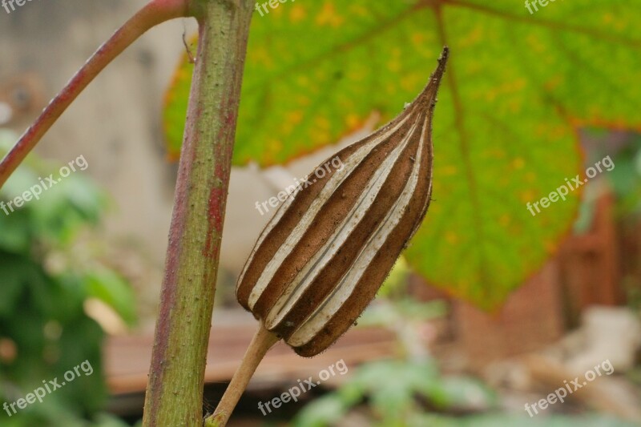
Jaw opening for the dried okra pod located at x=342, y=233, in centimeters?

4 centimeters

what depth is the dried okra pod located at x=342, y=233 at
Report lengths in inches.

11 inches

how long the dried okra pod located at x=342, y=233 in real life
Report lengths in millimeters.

100 millimeters

